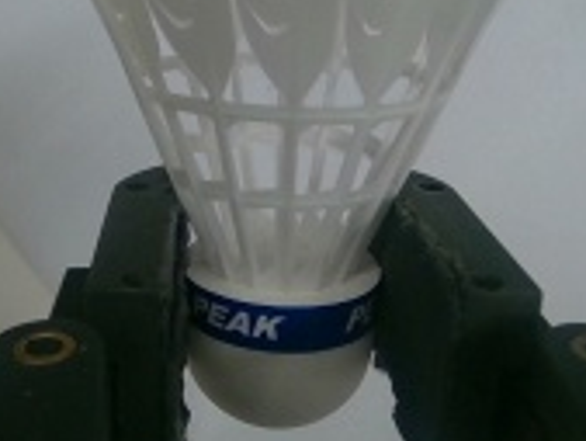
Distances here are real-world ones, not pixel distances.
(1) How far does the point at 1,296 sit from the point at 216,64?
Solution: Approximately 188mm.
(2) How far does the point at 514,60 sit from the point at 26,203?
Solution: Approximately 219mm.
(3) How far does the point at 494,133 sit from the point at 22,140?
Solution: Approximately 203mm.
